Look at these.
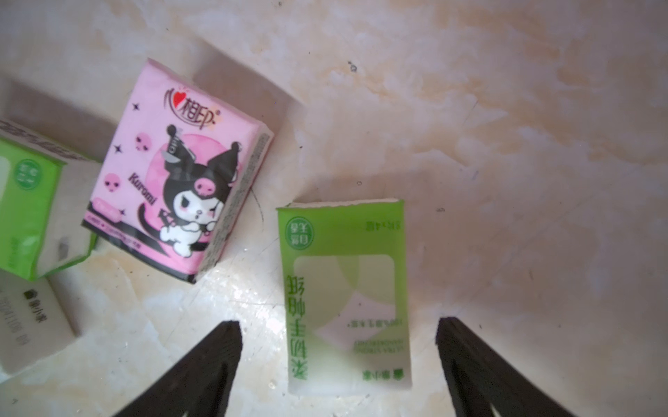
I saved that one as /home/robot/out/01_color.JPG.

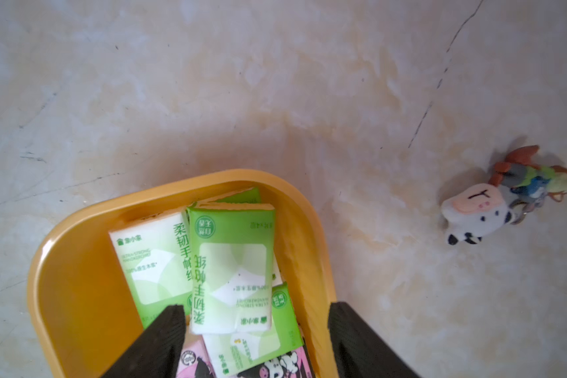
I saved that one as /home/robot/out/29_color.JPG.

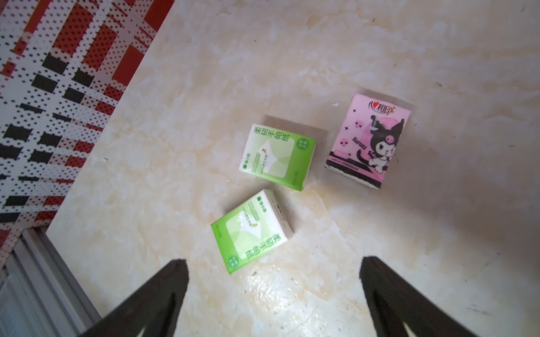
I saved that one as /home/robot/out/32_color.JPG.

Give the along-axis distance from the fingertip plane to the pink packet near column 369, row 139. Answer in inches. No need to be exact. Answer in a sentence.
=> Only counting the approach direction, the pink packet near column 369, row 139 is forward of the fingertip plane by 4 inches.
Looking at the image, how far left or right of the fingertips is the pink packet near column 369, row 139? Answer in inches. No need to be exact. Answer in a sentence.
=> To line the gripper up with the pink packet near column 369, row 139, it needs to move 3 inches to the right.
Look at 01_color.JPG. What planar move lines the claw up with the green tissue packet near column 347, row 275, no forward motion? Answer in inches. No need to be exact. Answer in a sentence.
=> To face the green tissue packet near column 347, row 275 head-on, the hand should translate 0 inches to the right and 1 inch up.
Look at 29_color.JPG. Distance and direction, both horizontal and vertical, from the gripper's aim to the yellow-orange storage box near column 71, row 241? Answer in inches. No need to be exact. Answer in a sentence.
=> The alignment correction needed for the yellow-orange storage box near column 71, row 241 in the gripper's own frame is 4 inches to the left and 0 inches up.
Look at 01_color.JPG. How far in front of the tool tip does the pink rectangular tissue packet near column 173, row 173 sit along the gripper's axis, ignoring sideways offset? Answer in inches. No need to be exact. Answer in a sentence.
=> The forward offset of the pink rectangular tissue packet near column 173, row 173 from the gripper's fingertips along the approach axis is 1 inch.
